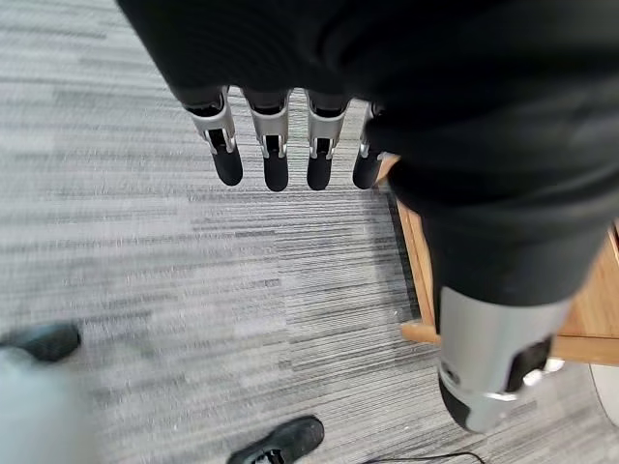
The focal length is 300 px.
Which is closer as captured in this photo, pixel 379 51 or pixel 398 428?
pixel 379 51

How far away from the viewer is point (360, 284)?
67.0 centimetres

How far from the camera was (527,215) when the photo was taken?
0.066m

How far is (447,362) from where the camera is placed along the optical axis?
0.134 meters

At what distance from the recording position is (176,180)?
59.7 centimetres

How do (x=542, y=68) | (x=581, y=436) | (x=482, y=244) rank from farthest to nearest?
1. (x=581, y=436)
2. (x=482, y=244)
3. (x=542, y=68)

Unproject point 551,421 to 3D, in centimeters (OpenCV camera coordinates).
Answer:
(60.4, 43.5, 75.4)

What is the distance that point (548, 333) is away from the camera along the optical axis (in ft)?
0.318

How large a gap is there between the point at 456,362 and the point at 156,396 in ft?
1.754

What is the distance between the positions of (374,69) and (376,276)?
0.652 metres

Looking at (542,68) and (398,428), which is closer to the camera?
(542,68)

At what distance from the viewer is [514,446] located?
2.293ft

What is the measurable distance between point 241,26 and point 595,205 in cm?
8.4

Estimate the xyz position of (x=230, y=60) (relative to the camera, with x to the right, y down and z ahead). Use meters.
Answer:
(-0.020, -0.046, 0.074)

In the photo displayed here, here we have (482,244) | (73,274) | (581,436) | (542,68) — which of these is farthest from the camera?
(581,436)

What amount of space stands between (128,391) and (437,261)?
571mm

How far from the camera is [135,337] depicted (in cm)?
51.6

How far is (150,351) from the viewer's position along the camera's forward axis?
0.517m

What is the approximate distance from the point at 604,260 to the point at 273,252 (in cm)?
50.5

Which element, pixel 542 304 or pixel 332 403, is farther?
pixel 332 403

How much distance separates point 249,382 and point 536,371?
52.2 centimetres

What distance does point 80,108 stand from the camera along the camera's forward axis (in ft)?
1.893

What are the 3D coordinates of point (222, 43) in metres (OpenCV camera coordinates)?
(-0.020, -0.047, 0.069)
